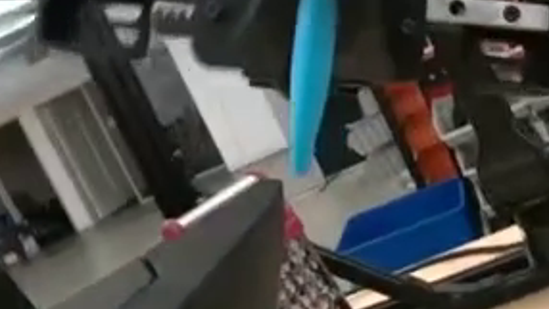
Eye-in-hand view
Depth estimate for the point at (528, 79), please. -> ~21.3cm
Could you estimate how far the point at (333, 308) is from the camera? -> ~61.2cm
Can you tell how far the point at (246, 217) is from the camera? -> ~8.9cm
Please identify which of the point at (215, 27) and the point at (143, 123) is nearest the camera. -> the point at (215, 27)
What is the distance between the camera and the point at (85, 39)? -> ~22.6cm
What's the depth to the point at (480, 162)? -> ~62.7cm
